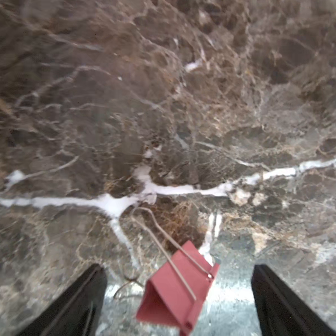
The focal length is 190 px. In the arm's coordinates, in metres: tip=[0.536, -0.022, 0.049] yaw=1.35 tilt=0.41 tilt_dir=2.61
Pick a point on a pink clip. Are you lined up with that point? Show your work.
Pink clip: at (175, 293)
Going straight down, the gripper lands at: (178, 270)
Offset right in the image ≈ -0.002 m
Offset up in the image ≈ -0.006 m
Image right, in the arm's axes = (cos(yaw), sin(yaw)) = (cos(1.35), sin(1.35)) = (0.219, 0.976)
Image up, in the arm's axes = (-sin(yaw), cos(yaw)) = (-0.976, 0.219)
Move = offset right × image right + offset up × image up = -0.002 × (0.219, 0.976) + (-0.006) × (-0.976, 0.219) = (0.005, -0.003) m
New position = tip + move = (0.536, -0.022) + (0.005, -0.003) = (0.541, -0.025) m
Length of the move = √(0.005² + (-0.003)²) = 0.006 m
Lined up (within 0.02 m)? 0.006 < 0.02, so yes
